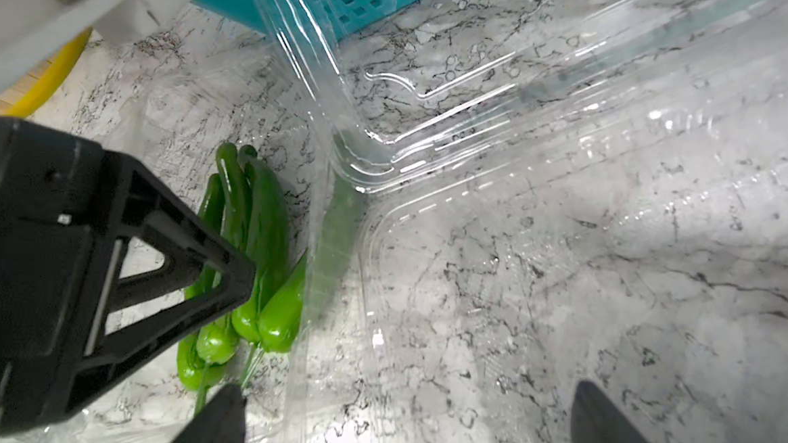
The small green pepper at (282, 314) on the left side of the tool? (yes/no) yes
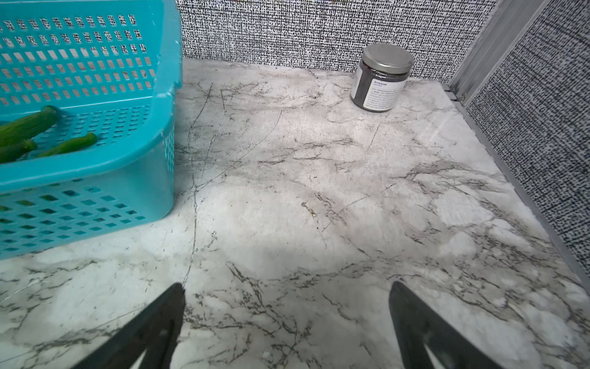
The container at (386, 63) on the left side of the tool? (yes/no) no
